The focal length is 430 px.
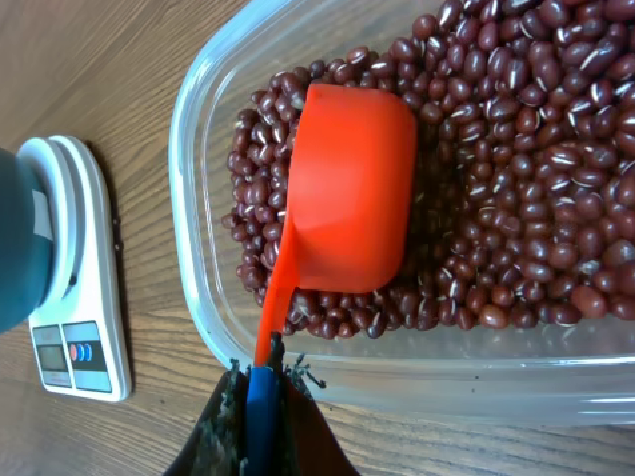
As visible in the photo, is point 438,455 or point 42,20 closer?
point 438,455

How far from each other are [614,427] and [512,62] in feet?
0.370

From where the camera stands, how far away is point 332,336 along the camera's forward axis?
0.140 meters

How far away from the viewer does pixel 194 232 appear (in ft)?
0.492

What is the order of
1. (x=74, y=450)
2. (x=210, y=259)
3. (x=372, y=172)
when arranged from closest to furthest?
(x=372, y=172), (x=210, y=259), (x=74, y=450)

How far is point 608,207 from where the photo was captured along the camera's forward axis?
0.357ft

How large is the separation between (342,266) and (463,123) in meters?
0.055

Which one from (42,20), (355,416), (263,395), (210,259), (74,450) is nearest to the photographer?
(263,395)

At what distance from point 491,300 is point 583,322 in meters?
0.022

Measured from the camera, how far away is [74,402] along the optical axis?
0.379 metres

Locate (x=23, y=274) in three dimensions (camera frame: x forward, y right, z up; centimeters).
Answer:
(28.4, -20.7, -2.5)

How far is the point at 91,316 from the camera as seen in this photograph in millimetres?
307

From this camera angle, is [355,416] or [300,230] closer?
[300,230]

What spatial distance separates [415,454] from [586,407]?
110mm

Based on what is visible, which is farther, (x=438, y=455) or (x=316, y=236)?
(x=438, y=455)

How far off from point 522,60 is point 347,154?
0.170ft

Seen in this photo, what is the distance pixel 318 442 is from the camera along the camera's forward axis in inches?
2.51

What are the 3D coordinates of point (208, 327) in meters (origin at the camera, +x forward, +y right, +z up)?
(0.140, -0.036, -0.030)

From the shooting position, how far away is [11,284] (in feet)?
0.912

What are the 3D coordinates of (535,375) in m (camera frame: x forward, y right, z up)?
(0.090, 0.043, -0.027)

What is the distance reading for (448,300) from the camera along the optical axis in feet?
0.429

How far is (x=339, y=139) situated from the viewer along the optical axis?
11.3cm

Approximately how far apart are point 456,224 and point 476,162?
0.062ft
